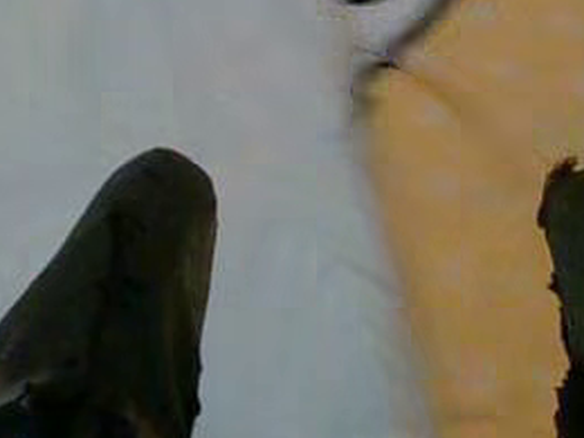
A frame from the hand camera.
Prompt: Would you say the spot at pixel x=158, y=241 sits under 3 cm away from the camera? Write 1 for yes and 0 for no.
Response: 0

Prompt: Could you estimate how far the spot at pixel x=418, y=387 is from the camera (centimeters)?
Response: 24.4 cm

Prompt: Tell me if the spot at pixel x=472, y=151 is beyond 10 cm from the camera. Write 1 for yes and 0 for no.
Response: 1

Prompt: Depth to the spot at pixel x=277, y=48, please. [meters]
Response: 0.312 m

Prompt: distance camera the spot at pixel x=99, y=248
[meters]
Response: 0.082 m

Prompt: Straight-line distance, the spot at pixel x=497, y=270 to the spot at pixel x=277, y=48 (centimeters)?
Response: 11.8 cm

